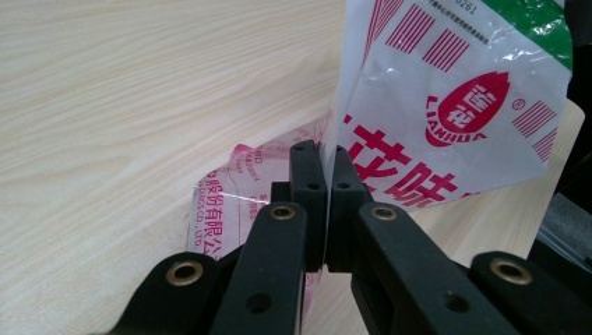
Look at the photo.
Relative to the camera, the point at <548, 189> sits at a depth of 29.1 cm.
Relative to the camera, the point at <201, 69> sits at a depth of 28.0 cm.
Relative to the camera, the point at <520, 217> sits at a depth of 26.0 cm.
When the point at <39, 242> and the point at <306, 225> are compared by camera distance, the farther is the point at <39, 242>.
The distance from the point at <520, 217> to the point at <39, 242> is 34.6 cm.
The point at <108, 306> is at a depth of 15.1 cm.
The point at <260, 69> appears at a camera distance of 30.0 cm.
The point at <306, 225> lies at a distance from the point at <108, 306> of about 13.8 cm.
